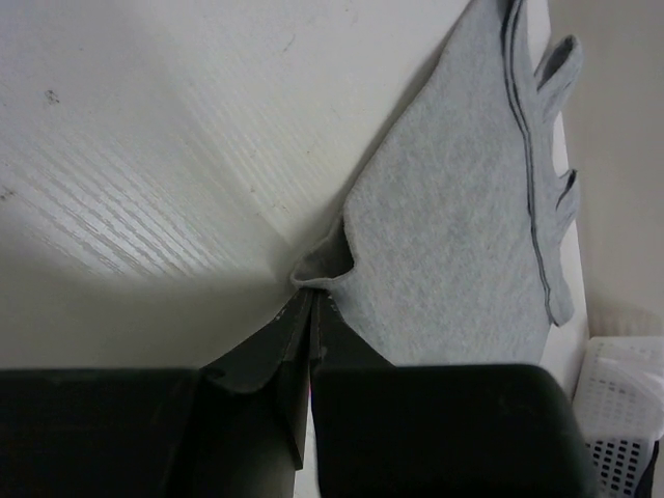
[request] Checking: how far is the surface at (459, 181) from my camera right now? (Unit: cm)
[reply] 24.5 cm
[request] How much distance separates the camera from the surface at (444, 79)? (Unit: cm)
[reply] 21.4 cm
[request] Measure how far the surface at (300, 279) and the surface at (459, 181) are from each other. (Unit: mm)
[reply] 141 mm
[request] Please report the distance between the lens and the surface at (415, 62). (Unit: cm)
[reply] 19.6 cm
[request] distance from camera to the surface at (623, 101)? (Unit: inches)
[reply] 15.5 in
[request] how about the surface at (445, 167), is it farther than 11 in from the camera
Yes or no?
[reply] no
